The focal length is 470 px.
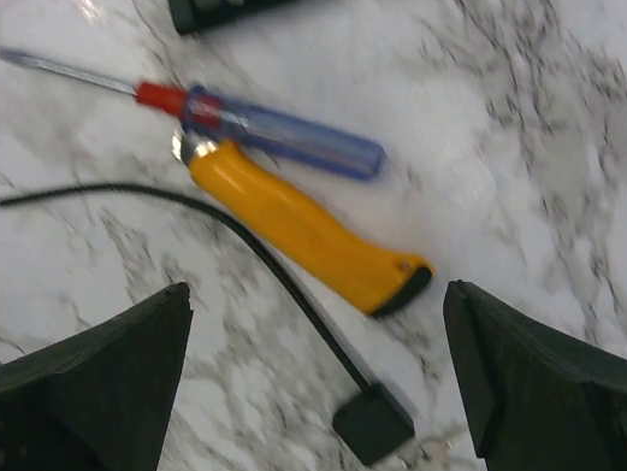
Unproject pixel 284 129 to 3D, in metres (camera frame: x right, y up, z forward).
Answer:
(-0.013, 0.049, 0.219)

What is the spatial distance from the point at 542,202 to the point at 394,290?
86 millimetres

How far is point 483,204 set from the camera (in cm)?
23.1

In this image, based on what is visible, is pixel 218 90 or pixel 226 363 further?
pixel 226 363

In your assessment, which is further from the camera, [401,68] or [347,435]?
[347,435]

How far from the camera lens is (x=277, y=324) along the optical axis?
0.850 feet

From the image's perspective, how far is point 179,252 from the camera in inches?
10.14

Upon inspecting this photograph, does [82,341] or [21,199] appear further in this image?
[21,199]

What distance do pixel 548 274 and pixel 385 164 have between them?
0.100m

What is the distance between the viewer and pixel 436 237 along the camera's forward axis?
0.237 metres

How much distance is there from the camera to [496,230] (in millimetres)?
233

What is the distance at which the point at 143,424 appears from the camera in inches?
4.53

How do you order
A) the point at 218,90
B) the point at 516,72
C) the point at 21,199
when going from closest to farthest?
the point at 516,72 → the point at 218,90 → the point at 21,199

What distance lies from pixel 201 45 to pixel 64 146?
0.092 m

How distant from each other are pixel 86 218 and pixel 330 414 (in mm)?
173

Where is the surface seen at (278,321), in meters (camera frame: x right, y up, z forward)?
(-0.019, -0.046, 0.258)

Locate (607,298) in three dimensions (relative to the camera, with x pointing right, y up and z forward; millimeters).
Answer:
(151, -32, 233)

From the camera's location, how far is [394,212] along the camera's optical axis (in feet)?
0.780

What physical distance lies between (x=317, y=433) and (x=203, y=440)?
0.222 feet

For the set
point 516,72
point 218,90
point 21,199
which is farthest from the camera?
point 21,199

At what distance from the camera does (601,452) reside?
60 millimetres

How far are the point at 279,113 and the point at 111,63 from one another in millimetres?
92

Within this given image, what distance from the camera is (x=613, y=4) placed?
0.670 ft
